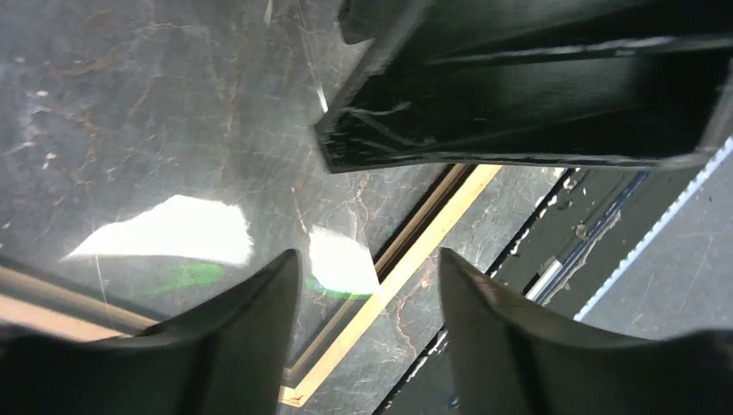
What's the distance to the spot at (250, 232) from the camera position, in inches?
approximately 9.3 in
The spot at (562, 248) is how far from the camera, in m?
approximately 0.315 m
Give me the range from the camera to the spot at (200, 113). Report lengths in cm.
approximately 20.2 cm
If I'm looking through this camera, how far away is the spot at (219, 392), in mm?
approximately 69 mm
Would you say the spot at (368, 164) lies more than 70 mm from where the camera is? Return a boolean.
true
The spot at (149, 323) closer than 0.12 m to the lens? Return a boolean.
false
